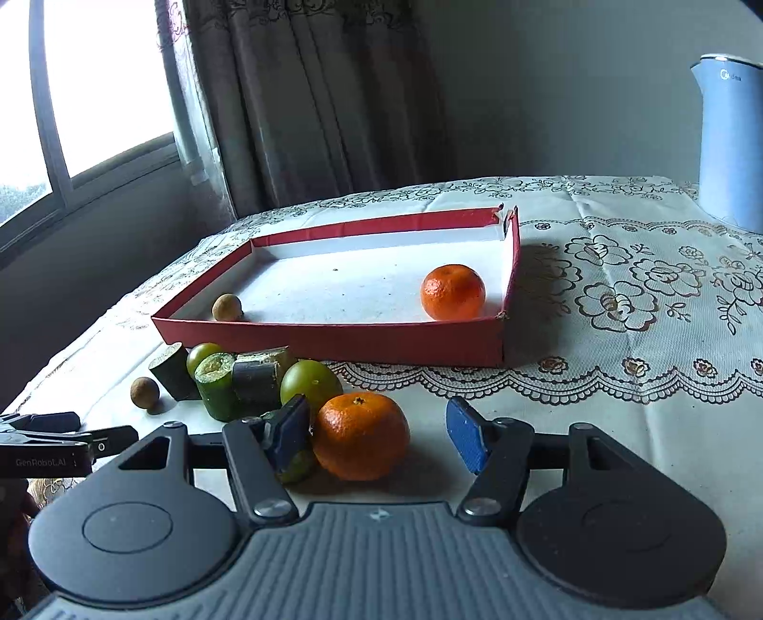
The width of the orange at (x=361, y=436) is 36mm.
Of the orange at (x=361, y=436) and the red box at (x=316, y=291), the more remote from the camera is the red box.
